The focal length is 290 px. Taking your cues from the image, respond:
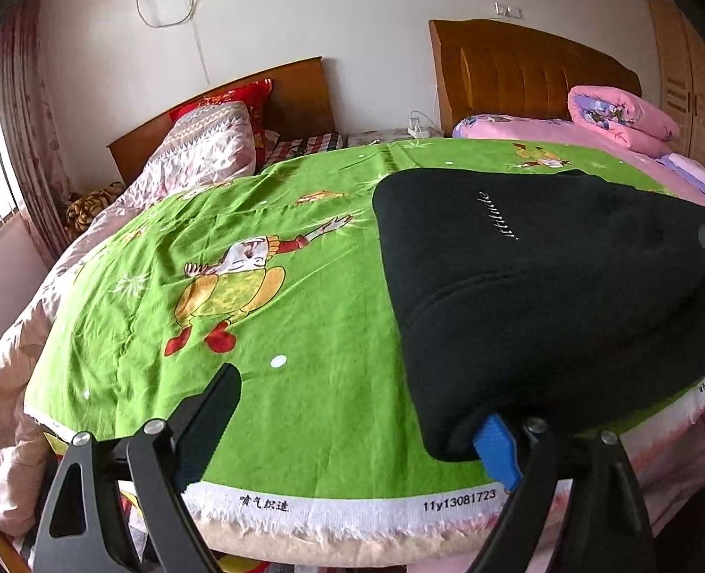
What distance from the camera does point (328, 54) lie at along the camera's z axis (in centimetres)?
117.4

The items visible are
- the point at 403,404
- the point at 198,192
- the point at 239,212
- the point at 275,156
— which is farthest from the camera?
the point at 275,156

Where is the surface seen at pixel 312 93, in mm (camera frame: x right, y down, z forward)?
(-206, -1036, 1297)

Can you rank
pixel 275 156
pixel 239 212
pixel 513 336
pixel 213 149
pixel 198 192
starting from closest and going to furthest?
1. pixel 513 336
2. pixel 239 212
3. pixel 198 192
4. pixel 213 149
5. pixel 275 156

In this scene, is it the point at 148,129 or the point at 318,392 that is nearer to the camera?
the point at 318,392

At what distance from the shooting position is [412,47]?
1.15 meters

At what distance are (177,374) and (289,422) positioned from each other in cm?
9.5

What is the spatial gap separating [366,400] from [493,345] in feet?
0.24

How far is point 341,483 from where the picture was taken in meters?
0.11

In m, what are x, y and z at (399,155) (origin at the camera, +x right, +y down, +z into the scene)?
(0.079, -0.218, 0.444)

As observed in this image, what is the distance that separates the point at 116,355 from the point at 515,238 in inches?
12.83

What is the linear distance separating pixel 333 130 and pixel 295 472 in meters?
1.65

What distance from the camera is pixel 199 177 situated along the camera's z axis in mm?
917

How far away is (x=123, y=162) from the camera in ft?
4.51

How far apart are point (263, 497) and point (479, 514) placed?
0.10m

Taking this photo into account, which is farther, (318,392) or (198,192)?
(198,192)

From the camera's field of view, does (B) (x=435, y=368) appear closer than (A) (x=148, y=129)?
Yes

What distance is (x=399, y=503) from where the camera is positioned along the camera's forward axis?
9.6 centimetres

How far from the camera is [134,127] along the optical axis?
49.79 inches

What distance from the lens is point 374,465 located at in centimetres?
11.2

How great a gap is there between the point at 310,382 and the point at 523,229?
0.502ft

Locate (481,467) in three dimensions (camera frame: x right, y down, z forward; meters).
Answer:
(0.058, 0.080, 0.102)

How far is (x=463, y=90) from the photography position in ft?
3.92
